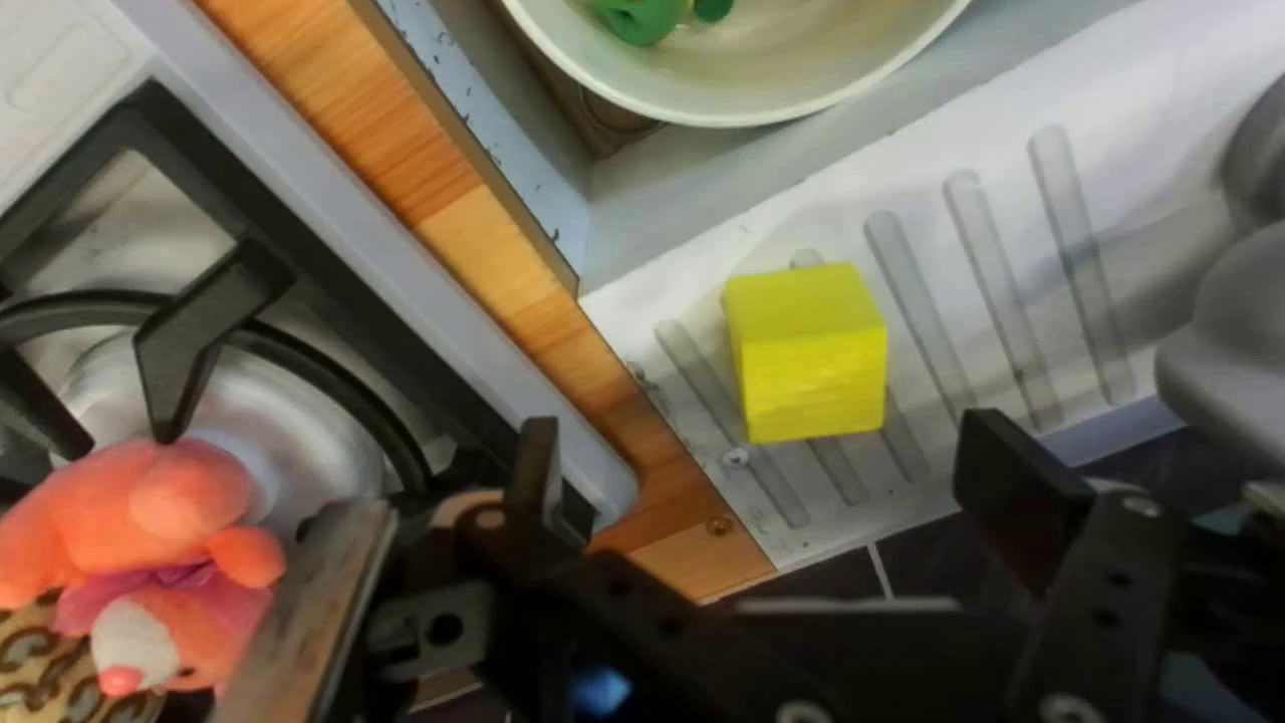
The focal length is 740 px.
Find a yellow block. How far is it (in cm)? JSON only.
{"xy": [809, 351], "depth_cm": 14.9}
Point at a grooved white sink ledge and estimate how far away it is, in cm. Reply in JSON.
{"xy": [949, 262], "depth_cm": 17.0}
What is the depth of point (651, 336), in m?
0.183
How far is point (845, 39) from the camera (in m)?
0.186
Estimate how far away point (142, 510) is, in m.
0.147
